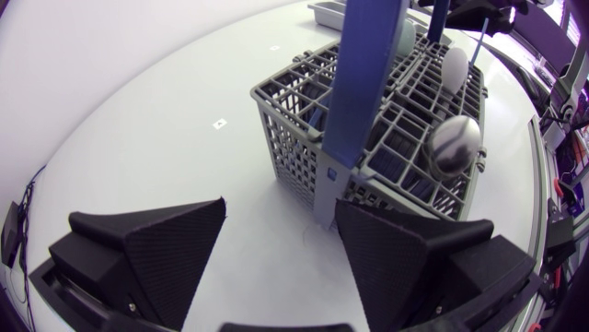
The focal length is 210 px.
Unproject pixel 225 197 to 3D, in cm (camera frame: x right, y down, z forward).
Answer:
(-6.6, 5.2, 21.9)

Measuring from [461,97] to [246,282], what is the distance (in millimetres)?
247

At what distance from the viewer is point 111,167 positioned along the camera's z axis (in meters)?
0.257

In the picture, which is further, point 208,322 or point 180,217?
point 208,322

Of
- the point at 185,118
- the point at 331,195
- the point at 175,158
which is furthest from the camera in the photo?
the point at 185,118

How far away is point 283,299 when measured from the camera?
153 millimetres

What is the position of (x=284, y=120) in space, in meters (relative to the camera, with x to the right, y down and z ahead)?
(-0.001, -0.016, 0.109)

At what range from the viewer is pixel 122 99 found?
374 millimetres

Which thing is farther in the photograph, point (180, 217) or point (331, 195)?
point (331, 195)

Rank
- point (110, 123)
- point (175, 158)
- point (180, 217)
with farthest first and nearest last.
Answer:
point (110, 123)
point (175, 158)
point (180, 217)

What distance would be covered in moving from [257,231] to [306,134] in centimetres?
13.2

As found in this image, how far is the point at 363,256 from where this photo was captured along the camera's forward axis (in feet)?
0.229

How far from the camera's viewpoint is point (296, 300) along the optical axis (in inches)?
5.98

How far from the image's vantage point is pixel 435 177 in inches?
3.19

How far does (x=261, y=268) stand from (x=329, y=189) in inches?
4.49

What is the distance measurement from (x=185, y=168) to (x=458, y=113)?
0.291 metres

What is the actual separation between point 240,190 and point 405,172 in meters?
0.176

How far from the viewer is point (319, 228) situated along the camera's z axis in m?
0.192

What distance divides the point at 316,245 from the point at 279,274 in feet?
0.145

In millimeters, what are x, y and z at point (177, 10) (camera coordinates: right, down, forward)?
(-296, -381, 418)

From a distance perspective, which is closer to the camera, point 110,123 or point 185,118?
point 185,118

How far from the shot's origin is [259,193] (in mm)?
220

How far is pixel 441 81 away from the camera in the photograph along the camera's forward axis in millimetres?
129
